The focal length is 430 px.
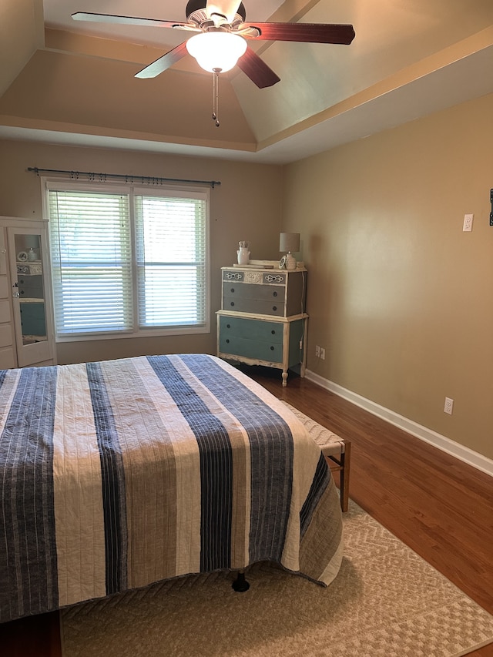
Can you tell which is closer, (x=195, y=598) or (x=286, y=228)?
(x=195, y=598)

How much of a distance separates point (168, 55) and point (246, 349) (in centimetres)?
300

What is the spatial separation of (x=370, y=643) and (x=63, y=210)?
13.8ft

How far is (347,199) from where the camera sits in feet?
13.2

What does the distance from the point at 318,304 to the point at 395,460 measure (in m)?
2.01

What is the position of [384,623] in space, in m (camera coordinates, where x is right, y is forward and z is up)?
(0.52, 1.66, -1.12)

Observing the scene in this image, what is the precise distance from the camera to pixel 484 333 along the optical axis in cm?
281

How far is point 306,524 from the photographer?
1783mm

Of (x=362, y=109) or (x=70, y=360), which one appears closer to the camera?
(x=362, y=109)

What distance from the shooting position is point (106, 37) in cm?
312

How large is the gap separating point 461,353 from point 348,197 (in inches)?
71.0

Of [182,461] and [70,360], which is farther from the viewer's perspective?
[70,360]

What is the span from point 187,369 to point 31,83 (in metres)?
2.59

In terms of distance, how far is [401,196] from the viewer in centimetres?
341

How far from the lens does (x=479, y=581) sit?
1.89 m

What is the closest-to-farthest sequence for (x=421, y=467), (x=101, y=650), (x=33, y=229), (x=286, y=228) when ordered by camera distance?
(x=101, y=650)
(x=421, y=467)
(x=33, y=229)
(x=286, y=228)

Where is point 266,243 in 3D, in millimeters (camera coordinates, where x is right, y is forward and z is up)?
(234, 5180, 1011)

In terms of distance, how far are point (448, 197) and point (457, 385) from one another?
1304mm

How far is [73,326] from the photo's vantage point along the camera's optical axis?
4.49m

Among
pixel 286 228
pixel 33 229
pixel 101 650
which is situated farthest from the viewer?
pixel 286 228

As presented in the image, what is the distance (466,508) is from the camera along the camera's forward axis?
2.42 meters

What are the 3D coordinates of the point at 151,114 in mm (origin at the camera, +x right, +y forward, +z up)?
(-830, 3787, 1868)

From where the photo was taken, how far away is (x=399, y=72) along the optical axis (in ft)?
8.64
